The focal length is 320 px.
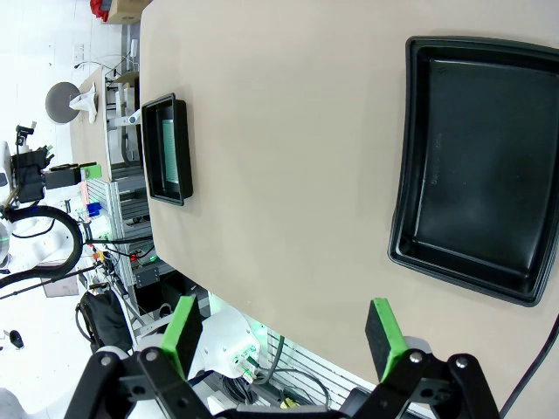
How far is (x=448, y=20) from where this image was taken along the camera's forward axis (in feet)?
0.643

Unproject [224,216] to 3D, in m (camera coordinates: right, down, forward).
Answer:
(-0.084, -0.002, 0.478)

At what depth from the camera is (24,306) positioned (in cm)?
206.6

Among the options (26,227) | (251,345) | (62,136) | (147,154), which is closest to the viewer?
(147,154)

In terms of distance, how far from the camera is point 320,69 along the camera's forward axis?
0.978ft

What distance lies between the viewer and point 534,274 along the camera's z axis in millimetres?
183

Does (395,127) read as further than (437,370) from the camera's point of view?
Yes

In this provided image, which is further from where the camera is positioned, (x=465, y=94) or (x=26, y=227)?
(x=26, y=227)

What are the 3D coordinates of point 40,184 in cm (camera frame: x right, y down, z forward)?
(-40.1, -5.6, 41.4)

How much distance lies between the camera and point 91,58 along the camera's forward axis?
2421mm

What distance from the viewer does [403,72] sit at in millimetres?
241

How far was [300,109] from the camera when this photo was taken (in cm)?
33.0

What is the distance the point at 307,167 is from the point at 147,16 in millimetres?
529

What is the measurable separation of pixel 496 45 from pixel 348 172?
0.189 m

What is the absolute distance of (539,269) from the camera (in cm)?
17.5

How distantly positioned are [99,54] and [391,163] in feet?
10.871

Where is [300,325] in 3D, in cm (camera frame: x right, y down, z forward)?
(2.8, 14.8, 41.3)

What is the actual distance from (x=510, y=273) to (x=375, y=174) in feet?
0.512

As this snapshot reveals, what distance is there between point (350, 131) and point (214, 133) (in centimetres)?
23.1

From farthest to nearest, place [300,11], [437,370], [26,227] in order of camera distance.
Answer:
1. [26,227]
2. [300,11]
3. [437,370]

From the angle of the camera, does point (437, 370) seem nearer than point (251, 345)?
Yes

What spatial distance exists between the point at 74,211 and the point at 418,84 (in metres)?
2.424

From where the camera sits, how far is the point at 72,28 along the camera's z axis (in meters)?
2.159
